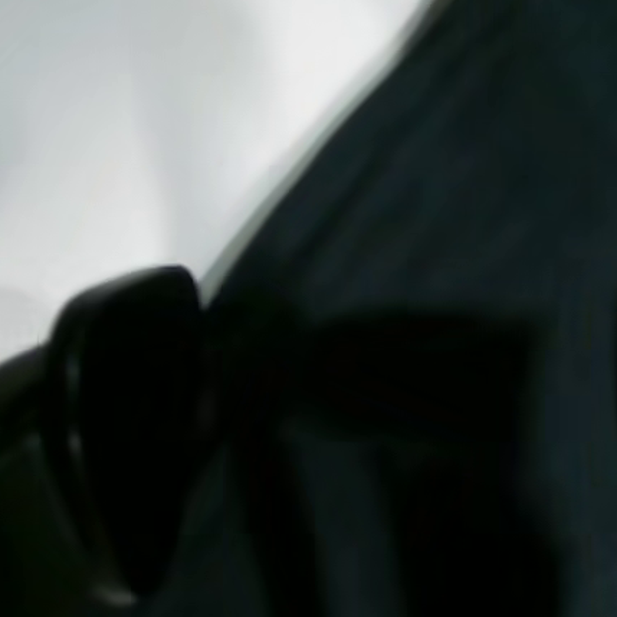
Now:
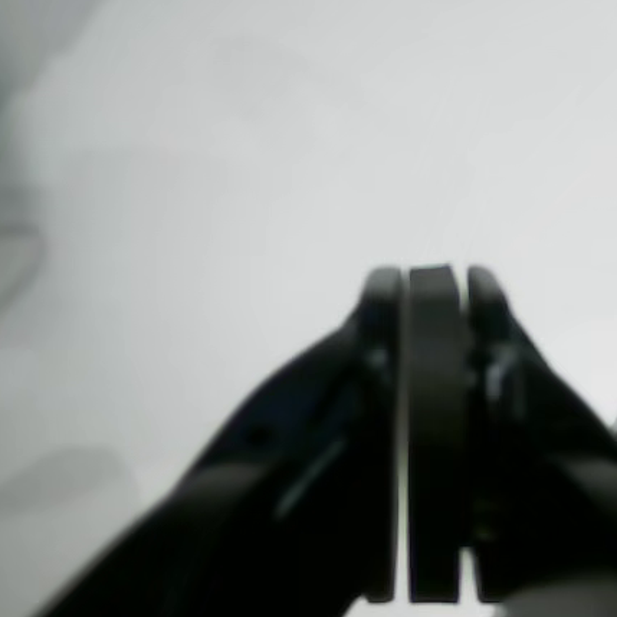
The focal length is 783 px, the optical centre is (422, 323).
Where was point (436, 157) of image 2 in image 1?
out of view
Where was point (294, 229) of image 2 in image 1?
out of view
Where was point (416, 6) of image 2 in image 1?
out of view
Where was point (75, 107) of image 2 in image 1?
out of view
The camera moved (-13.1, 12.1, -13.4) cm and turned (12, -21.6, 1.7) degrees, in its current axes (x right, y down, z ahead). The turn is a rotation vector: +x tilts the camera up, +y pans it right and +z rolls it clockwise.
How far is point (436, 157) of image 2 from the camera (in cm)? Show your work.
Same point in image 1: out of view, so can't triangulate
Depth by eye ≈ 29.9 cm
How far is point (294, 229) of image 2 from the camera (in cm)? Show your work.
Same point in image 1: out of view, so can't triangulate
Depth by eye ≈ 28.8 cm
